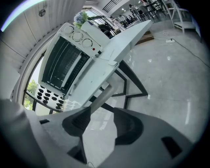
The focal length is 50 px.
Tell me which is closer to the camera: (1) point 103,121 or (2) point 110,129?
(2) point 110,129

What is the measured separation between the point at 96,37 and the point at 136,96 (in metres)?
0.82

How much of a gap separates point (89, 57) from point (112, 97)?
0.91 meters

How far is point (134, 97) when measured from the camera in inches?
25.77

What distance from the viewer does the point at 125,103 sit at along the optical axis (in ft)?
2.26

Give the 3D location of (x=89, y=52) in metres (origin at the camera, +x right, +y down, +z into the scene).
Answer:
(-0.071, -0.166, 0.234)

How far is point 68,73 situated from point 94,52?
0.20 metres

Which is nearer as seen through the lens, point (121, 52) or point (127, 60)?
point (121, 52)

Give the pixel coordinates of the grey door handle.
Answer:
(101,96)

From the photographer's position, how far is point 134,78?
345 mm

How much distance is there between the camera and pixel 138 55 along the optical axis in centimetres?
97.1

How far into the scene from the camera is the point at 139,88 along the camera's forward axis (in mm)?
438

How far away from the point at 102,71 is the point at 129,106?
76.9 cm

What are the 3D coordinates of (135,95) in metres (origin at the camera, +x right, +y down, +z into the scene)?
(0.475, 0.171, 0.631)

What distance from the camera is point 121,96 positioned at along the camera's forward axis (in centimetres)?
85.6

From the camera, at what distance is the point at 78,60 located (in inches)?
9.98

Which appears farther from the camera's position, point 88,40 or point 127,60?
point 127,60

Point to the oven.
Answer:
(71, 55)

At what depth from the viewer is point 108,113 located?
2.912 feet
